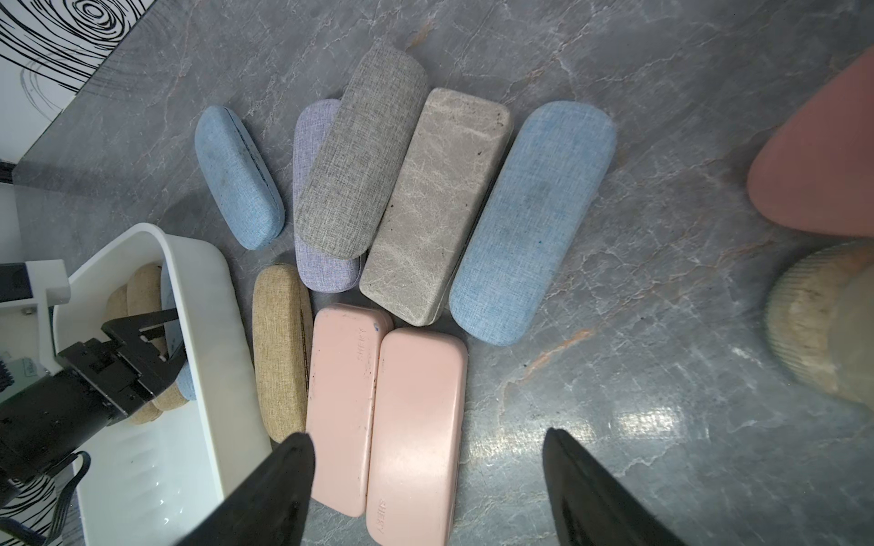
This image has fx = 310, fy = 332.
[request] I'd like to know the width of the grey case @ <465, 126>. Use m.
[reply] Around 0.067 meters across.
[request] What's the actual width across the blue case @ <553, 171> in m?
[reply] Close to 0.059 meters.
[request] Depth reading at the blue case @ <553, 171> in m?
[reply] The blue case @ <553, 171> sits about 0.191 meters away.
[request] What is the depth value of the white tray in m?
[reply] Its depth is about 0.397 meters.
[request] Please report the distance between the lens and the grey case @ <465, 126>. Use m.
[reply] It's about 0.217 meters away.
